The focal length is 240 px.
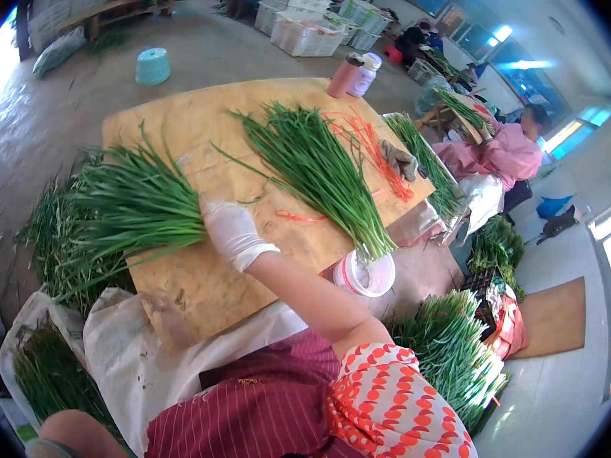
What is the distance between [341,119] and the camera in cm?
70.2

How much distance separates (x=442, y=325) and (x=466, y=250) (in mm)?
961

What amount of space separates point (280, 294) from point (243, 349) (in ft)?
0.47

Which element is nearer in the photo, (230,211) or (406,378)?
(406,378)

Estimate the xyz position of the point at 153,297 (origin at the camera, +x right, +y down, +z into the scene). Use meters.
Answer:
(-0.255, 0.116, 0.321)

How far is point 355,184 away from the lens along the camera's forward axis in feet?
1.72

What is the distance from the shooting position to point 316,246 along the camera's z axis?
476mm

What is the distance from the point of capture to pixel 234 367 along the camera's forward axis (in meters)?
0.32

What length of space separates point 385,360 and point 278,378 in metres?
0.18

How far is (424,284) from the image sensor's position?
1.16 meters

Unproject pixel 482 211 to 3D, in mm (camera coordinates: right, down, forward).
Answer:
(1000, -100, 1048)

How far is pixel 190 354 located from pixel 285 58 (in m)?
2.19

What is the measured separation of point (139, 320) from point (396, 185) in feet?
2.40

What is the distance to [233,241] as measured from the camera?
311 millimetres

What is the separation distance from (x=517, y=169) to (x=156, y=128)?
70.69 inches

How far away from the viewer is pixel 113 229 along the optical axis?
0.31 metres

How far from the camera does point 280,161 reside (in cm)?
52.0

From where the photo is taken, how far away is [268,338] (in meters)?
0.39

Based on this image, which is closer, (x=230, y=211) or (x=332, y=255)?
(x=230, y=211)

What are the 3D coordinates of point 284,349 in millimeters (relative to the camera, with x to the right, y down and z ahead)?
(-38, 226, 399)

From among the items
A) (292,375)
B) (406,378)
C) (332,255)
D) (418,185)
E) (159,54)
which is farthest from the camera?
(159,54)

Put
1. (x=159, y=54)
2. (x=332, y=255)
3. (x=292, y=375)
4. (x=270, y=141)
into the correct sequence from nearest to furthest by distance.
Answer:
(x=292, y=375), (x=332, y=255), (x=270, y=141), (x=159, y=54)

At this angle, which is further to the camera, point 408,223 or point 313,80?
point 408,223
